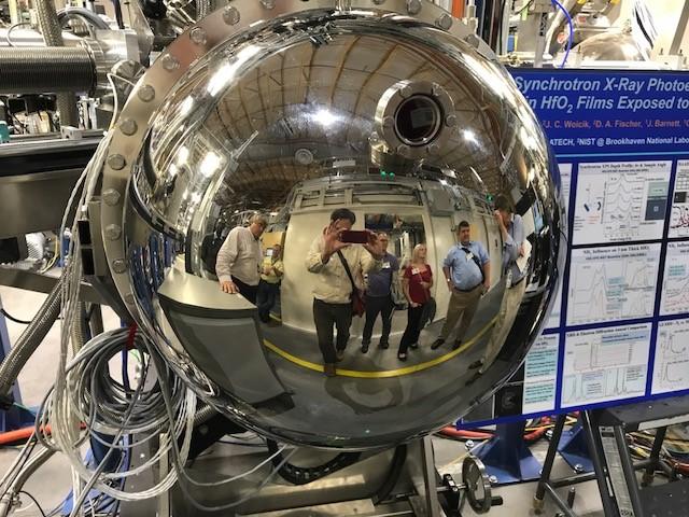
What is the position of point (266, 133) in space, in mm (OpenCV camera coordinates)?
(-65, -104, 469)

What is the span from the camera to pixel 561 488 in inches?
72.5

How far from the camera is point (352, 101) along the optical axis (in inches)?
18.4

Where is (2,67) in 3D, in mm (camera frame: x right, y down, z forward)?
(-465, -260, 767)

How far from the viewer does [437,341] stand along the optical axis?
495mm

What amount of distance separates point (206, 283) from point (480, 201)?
25cm

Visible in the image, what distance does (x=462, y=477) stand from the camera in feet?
4.23

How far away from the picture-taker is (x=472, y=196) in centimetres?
48

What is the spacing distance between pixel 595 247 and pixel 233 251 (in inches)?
39.8

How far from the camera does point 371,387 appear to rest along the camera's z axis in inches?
19.8

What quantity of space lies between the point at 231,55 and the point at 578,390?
45.9 inches

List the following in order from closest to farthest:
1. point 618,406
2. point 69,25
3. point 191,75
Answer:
point 191,75, point 69,25, point 618,406

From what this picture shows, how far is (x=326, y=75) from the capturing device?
1.57 feet

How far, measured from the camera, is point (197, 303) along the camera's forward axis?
0.51 m

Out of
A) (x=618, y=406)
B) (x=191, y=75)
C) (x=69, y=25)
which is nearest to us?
(x=191, y=75)

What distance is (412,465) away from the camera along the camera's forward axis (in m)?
1.19

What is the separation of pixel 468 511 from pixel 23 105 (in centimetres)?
247

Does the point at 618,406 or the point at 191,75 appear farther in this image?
the point at 618,406

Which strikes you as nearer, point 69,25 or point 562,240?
point 562,240

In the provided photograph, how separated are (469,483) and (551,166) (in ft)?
2.84

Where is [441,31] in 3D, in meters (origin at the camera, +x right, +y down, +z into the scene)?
(0.10, -0.23, 0.57)

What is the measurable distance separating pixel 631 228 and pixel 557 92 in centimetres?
37
